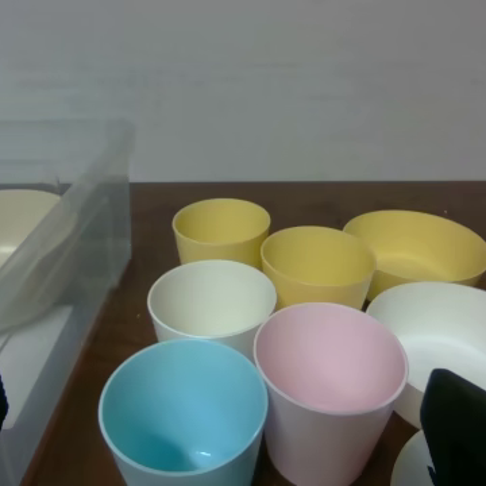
Distance from the claw tips to the light blue cup at [185, 392] is estimated at 15.7 centimetres.
The left/right gap between the gripper fingers and the white bowl at [467, 332] measures 19.2 centimetres to the right.
Distance from the fingertips to the pink cup at [332, 365]: 18.6 centimetres.
